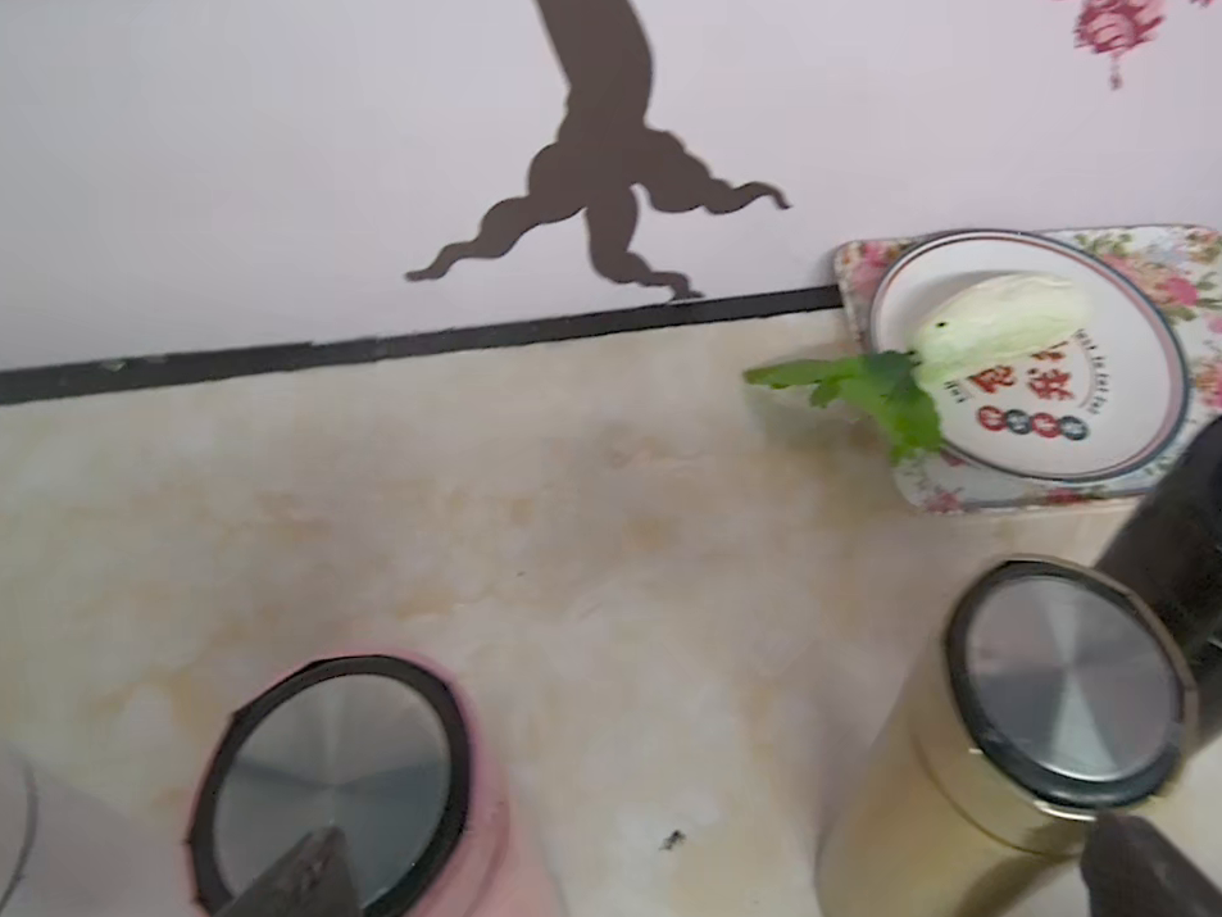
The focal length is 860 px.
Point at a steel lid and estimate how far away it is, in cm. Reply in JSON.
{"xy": [1067, 668], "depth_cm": 20.9}
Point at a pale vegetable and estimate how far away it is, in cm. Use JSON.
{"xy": [1016, 316], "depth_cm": 52.1}
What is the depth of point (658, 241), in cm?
57.7
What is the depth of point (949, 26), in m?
0.520
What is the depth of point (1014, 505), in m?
0.497
